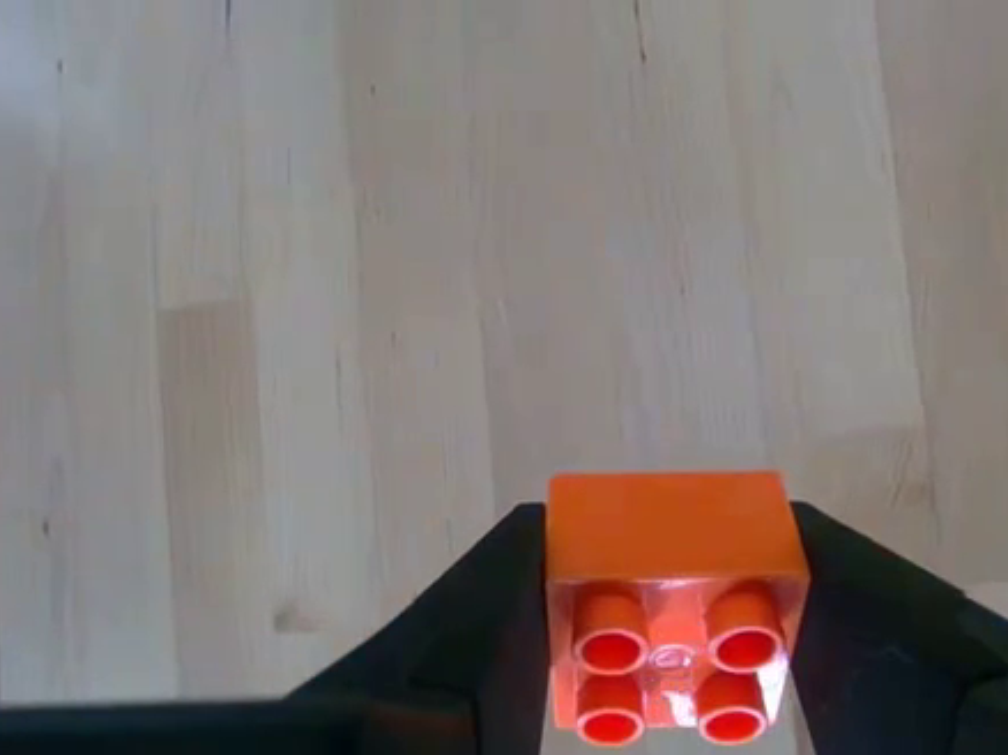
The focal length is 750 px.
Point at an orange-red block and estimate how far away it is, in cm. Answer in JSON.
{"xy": [675, 562], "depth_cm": 9.1}
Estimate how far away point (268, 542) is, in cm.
28.6
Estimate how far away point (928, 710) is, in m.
0.062
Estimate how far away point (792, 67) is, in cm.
24.1
